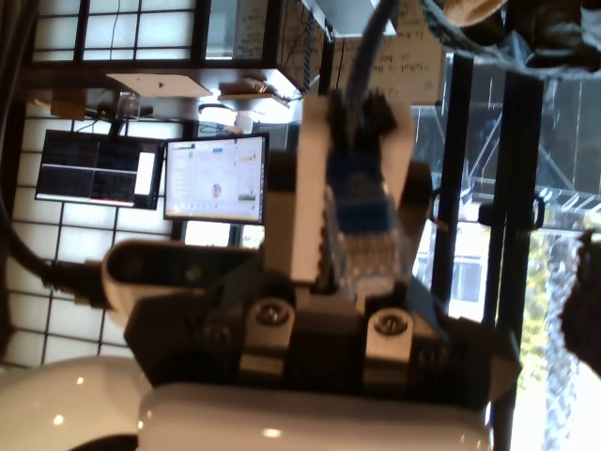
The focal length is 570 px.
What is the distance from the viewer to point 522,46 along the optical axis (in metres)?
1.70

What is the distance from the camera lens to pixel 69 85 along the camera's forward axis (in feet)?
6.60

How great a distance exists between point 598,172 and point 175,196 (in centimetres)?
199.7

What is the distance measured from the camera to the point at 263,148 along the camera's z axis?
2.03 m

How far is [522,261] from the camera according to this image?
2.21m

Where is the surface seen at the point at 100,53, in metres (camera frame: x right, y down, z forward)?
(-0.897, -0.800, 2.621)

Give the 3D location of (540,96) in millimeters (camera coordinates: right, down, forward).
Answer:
(971, -532, 2312)

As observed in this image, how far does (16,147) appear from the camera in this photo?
263.4 cm

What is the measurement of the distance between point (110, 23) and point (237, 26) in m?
0.59

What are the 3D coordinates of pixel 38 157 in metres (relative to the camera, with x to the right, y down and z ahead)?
(-1.176, -0.324, 2.607)

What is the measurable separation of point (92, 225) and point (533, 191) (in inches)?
73.35

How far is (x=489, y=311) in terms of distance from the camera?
228.3 cm

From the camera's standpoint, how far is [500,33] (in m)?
1.71

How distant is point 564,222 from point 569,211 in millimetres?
54

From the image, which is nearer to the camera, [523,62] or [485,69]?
[523,62]

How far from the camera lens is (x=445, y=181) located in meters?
2.42

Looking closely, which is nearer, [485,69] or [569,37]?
[569,37]

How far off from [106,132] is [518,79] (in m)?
1.69

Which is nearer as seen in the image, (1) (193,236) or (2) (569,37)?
(2) (569,37)

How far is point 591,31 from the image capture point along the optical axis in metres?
1.59

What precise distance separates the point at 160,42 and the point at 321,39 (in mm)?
820
